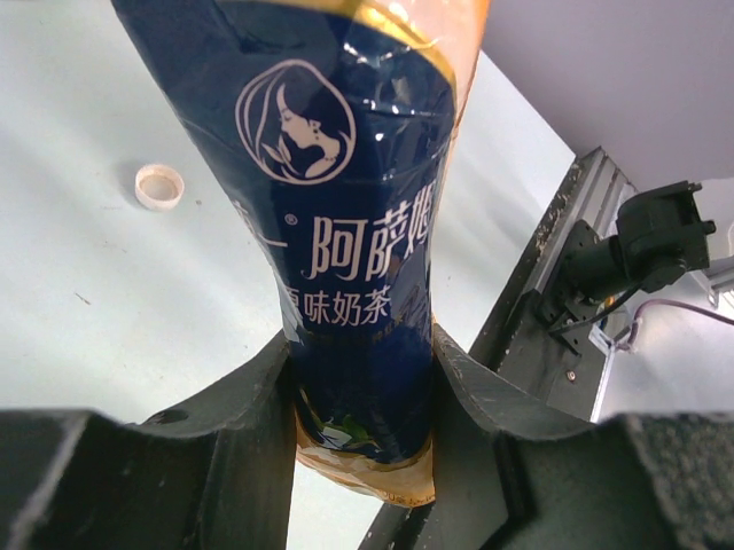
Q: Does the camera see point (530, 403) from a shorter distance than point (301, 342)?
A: yes
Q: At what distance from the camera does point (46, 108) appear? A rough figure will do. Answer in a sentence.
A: It's 30 cm away.
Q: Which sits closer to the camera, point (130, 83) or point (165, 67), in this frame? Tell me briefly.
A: point (165, 67)
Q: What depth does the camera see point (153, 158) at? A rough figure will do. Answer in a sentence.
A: It's about 33 cm away.
